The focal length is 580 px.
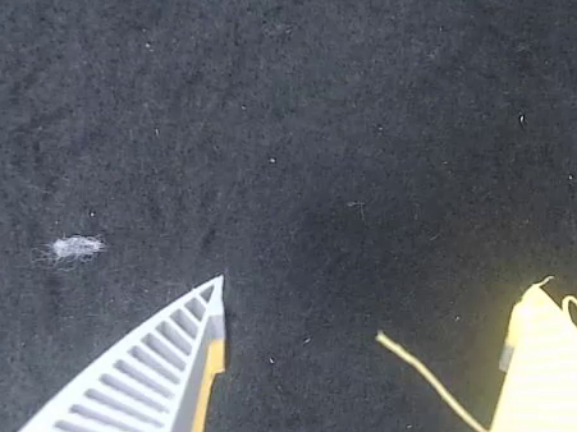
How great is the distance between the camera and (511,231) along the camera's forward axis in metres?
0.189

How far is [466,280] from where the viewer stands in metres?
0.187

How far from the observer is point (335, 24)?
0.593ft

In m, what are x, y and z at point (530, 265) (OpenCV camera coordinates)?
(0.079, 0.016, 0.190)

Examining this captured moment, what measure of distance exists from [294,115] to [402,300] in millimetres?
68

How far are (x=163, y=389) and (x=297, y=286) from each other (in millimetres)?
92

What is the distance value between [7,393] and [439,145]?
0.492ft

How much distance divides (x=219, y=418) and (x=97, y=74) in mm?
110

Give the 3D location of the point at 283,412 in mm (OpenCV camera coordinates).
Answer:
(-2, 61, 182)

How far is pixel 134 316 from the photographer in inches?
6.88

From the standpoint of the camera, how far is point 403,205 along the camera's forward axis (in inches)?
7.23

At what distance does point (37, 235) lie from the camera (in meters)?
0.172

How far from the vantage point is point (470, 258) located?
0.614 feet

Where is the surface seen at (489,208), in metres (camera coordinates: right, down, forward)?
(0.065, -0.002, 0.187)

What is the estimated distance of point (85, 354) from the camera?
6.82 inches

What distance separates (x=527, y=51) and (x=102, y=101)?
0.136 metres

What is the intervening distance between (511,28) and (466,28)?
0.015 metres

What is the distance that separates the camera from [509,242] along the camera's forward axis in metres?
0.189
